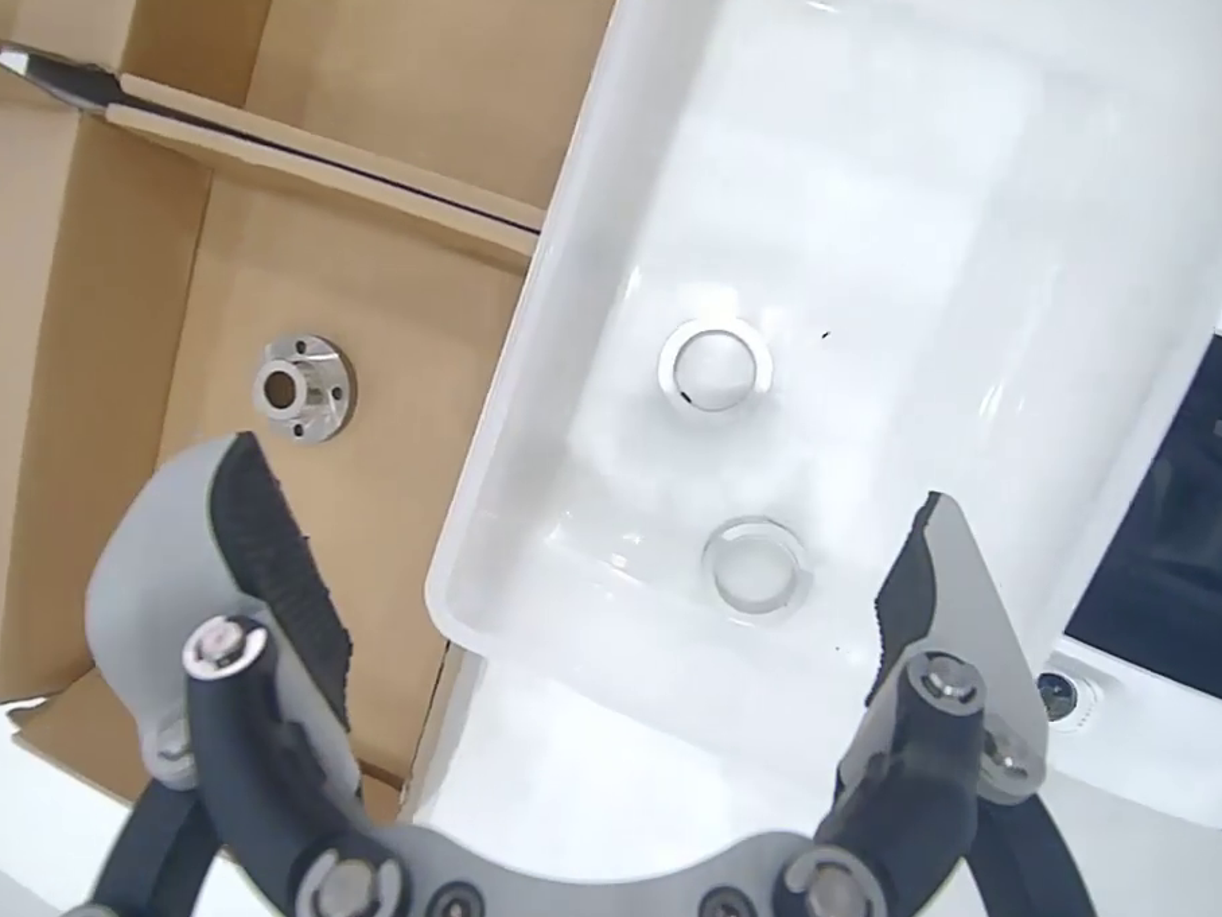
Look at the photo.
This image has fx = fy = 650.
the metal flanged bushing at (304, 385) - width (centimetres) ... 4.9
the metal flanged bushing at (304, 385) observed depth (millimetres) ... 312
